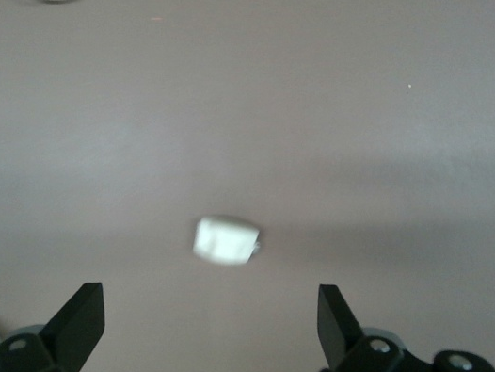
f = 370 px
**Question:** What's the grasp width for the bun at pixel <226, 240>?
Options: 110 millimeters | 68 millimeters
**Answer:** 68 millimeters

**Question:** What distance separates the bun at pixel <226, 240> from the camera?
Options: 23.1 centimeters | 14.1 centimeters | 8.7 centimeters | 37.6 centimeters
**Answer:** 37.6 centimeters

